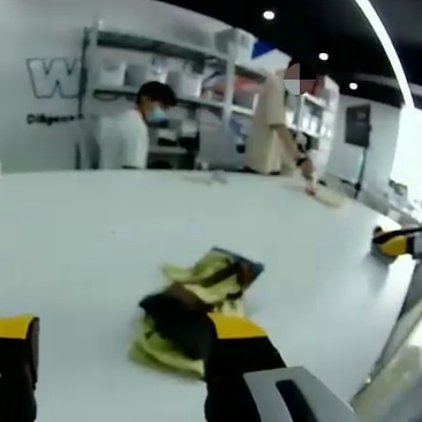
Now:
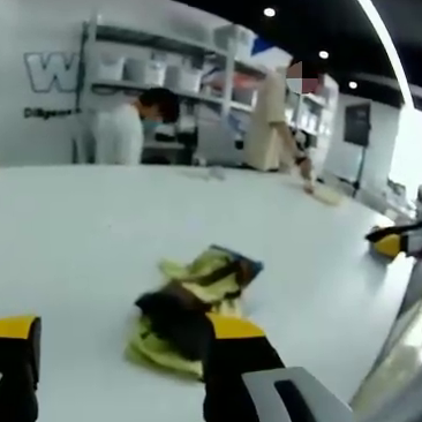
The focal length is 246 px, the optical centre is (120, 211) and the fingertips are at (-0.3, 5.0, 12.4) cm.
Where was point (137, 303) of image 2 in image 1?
[141, 305]
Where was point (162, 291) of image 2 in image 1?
[164, 292]
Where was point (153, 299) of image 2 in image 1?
[156, 300]
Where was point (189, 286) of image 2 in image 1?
[191, 287]
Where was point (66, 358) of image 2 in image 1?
[69, 358]
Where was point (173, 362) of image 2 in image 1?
[176, 361]
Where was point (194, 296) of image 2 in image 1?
[196, 297]
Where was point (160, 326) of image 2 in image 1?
[164, 326]
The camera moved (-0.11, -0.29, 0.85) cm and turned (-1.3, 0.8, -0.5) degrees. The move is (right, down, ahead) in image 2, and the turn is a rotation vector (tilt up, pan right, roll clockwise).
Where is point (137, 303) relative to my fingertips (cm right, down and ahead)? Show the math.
Same point in image 1: (141, 305)
Lens distortion: small
With the camera's turn undone = (141, 305) rotated by (1.3, -0.8, 0.5) degrees = (137, 299)
Disparity in y = 299 - 303 = -4 px, too small to triangulate
Estimated depth ≈ 34.3 cm
Right of the camera ≈ 2.6 cm
Down from the camera ≈ 13.6 cm
From the fingertips = (right, down, depth) - fingertips = (2.6, 13.6, 34.3) - (-0.3, 5.0, 12.4) = (2.9, 8.6, 21.9) cm
Between the fingers? no
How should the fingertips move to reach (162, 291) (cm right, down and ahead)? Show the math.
Same point in image 1: (164, 292)
Lens distortion: small
With the camera's turn undone = (164, 292) rotated by (1.3, -0.8, 0.5) degrees = (159, 286)
Disparity in y = 286 - 291 = -5 px, too small to triangulate
Estimated depth ≈ 31.3 cm
Right of the camera ≈ 5.6 cm
Down from the camera ≈ 10.7 cm
From the fingertips = (right, down, depth) - fingertips = (5.6, 10.7, 31.3) - (-0.3, 5.0, 12.4) = (5.9, 5.7, 18.9) cm
Between the fingers? no
